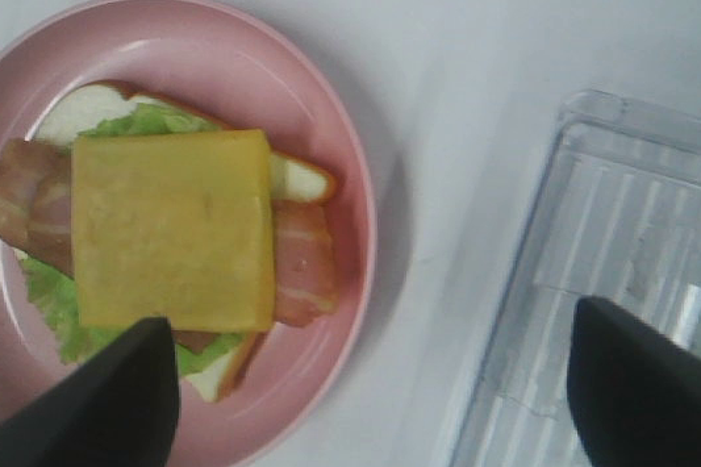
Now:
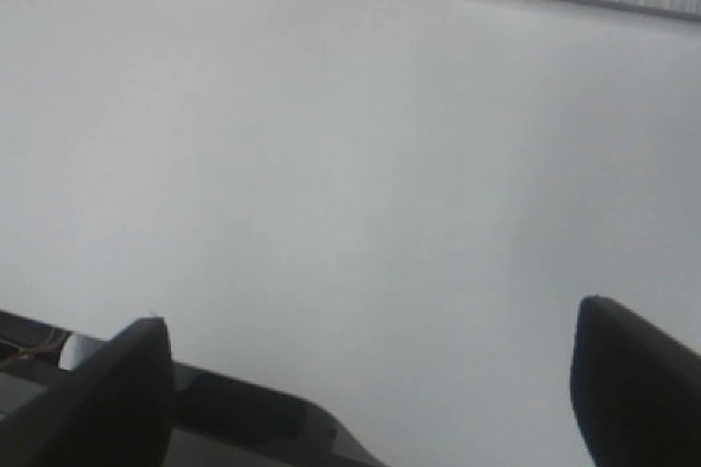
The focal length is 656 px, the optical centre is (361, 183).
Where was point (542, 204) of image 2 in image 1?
out of view
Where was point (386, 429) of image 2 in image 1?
out of view
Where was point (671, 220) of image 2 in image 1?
out of view
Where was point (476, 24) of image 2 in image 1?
out of view
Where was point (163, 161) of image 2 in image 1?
out of view
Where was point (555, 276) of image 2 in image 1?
out of view
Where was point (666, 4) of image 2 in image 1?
out of view
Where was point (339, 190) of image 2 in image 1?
out of view
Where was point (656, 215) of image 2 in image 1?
out of view
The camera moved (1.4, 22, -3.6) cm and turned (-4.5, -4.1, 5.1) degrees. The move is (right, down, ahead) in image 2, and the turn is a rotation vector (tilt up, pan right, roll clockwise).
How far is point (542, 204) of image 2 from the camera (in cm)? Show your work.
Match in image 1: out of view, so can't triangulate
Depth ~ 31.9 cm
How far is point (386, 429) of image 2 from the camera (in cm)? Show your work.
Match in image 1: out of view, so can't triangulate
Depth ~ 34.3 cm
